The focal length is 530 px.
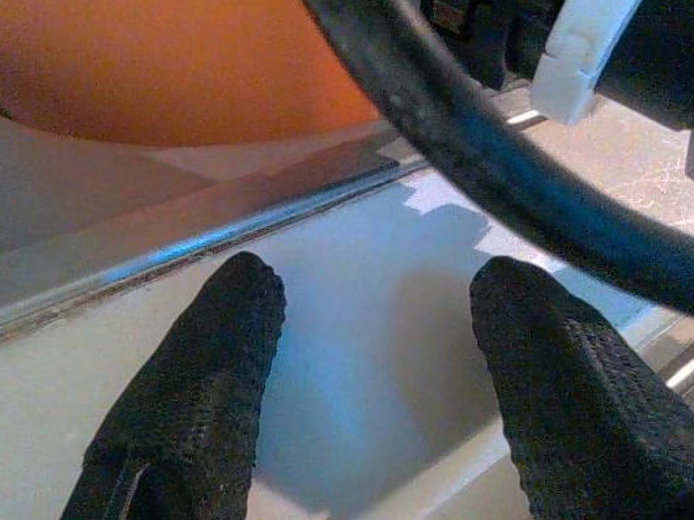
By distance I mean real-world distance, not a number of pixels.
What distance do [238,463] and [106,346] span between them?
0.047 meters

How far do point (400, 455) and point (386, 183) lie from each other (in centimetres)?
7.4

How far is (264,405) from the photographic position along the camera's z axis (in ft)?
0.324

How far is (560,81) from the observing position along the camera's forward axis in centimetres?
8.7

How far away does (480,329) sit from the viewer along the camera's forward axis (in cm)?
9.5

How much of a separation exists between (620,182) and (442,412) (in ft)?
0.328

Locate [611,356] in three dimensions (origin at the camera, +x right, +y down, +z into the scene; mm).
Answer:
(33, 12, 67)

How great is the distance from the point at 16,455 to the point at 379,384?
2.59 inches

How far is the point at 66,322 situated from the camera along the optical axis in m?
0.105

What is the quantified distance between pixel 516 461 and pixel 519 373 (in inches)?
0.48

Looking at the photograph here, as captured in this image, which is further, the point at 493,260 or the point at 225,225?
the point at 225,225

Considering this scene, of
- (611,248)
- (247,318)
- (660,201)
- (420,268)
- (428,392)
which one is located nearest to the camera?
(611,248)

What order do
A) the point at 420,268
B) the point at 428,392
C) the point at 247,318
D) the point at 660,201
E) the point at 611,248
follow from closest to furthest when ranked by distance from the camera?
the point at 611,248, the point at 247,318, the point at 428,392, the point at 420,268, the point at 660,201

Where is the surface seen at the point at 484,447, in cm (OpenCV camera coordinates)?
(2.5, 3.5, 9.9)

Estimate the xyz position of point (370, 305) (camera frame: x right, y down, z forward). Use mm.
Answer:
(5, 10, 117)

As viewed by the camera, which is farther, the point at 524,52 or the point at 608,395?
the point at 524,52

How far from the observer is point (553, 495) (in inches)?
2.56

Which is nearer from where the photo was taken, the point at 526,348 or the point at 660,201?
the point at 526,348

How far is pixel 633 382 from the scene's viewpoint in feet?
0.211

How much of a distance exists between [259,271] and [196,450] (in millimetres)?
39

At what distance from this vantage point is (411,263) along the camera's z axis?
0.415 feet

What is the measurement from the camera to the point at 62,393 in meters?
0.096

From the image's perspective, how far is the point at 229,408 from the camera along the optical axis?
0.067m
